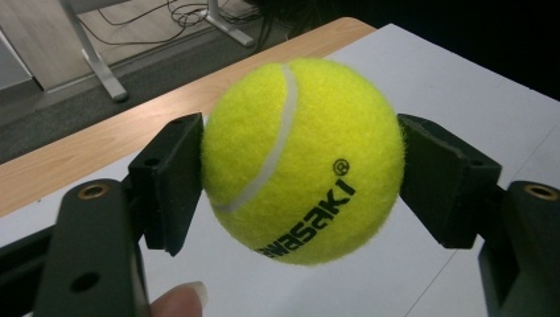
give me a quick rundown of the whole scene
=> A black two-jaw gripper is holding a bright yellow-green tennis ball with black lettering and a pale curved seam. Below it is a white sheet on a wooden tabletop, and a fingertip shows at the bottom edge. In the background there are pale metal legs and tangled dark cables on the floor.
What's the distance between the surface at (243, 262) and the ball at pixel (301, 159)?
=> 7.4in.
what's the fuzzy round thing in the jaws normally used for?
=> playing tennis
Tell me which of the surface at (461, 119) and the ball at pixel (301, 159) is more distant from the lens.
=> The surface at (461, 119).
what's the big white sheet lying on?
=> a light wooden tabletop
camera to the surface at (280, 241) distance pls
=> 3.5in.
